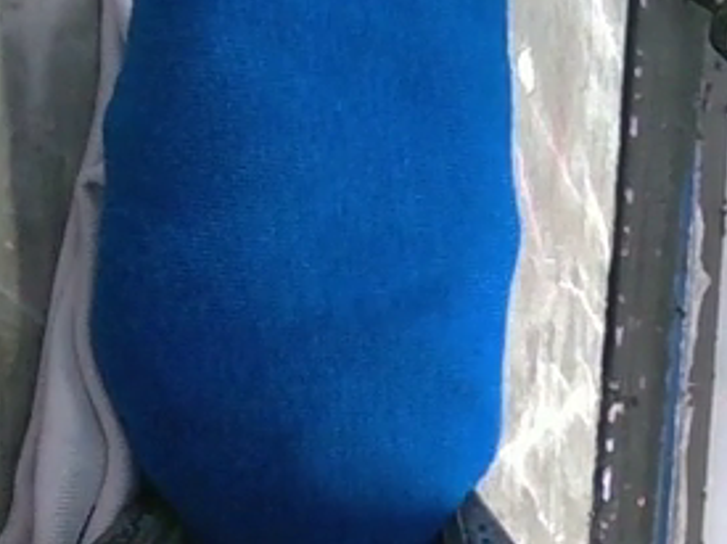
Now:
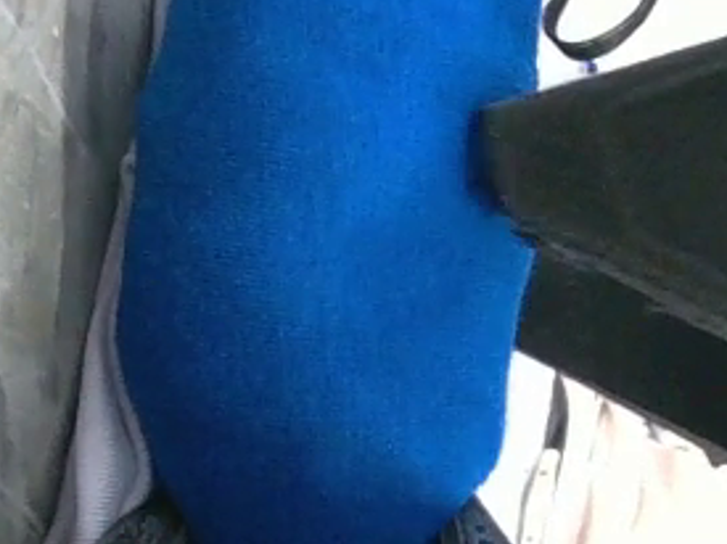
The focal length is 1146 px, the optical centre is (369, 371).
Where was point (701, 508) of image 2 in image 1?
out of view
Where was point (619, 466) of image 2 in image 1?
out of view
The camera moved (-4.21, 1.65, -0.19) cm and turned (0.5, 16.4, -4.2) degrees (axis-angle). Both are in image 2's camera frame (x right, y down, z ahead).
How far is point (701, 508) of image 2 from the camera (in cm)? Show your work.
Same point in image 1: out of view, so can't triangulate
Depth by eye ~ 120.6 cm
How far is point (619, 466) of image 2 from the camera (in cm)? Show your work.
Same point in image 1: out of view, so can't triangulate
Depth by eye ~ 121.2 cm
